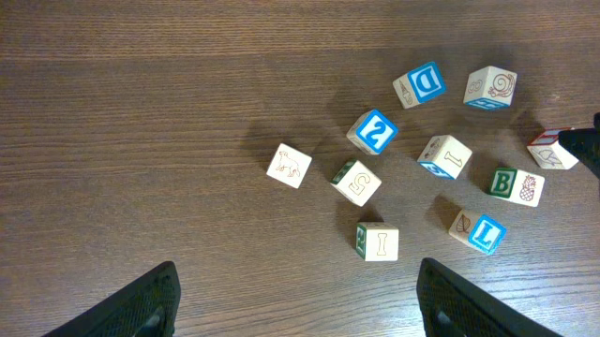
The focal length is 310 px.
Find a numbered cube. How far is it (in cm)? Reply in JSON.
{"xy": [354, 181], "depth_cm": 27.0}
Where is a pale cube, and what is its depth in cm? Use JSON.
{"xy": [376, 233], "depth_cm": 27.4}
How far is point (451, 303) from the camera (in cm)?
7.5
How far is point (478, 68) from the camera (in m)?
0.314
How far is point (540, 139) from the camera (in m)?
0.314
